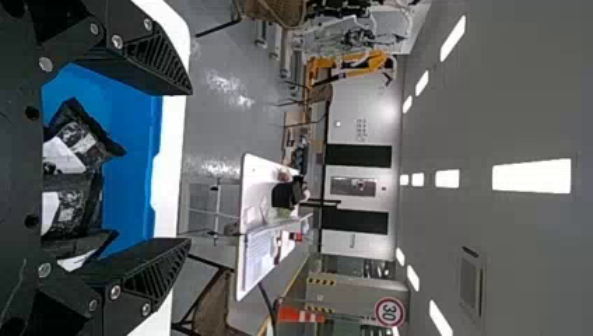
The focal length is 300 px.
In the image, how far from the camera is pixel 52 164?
1.072 ft

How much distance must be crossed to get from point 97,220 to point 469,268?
4.452m

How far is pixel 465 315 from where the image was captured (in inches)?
155.84

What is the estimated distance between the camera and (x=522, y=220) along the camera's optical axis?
281.4 centimetres

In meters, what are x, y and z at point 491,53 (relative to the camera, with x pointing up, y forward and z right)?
(1.363, 3.629, 2.349)

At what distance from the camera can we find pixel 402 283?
7.822m

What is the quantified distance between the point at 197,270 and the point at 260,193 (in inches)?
50.81

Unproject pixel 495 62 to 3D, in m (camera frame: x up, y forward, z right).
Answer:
(1.220, 3.510, 2.322)

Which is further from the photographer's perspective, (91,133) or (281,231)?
(281,231)

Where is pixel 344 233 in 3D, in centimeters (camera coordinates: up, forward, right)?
(-193.6, 880.7, 138.0)

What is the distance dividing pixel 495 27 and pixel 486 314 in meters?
3.347

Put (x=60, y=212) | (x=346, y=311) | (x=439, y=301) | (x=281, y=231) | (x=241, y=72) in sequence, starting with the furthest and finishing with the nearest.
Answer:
1. (x=346, y=311)
2. (x=439, y=301)
3. (x=241, y=72)
4. (x=281, y=231)
5. (x=60, y=212)

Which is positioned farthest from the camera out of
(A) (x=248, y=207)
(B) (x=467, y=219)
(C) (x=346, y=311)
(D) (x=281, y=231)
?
(C) (x=346, y=311)

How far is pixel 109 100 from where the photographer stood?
0.444m

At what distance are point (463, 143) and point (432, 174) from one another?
153.5 cm

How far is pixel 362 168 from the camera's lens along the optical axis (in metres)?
8.989

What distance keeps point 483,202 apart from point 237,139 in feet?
9.808

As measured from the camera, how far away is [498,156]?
3314 millimetres

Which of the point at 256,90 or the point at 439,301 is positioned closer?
the point at 256,90

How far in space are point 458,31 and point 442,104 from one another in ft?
4.023

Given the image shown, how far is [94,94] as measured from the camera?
42.2cm

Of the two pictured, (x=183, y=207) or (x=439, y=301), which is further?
(x=439, y=301)

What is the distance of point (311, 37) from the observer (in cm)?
450.0
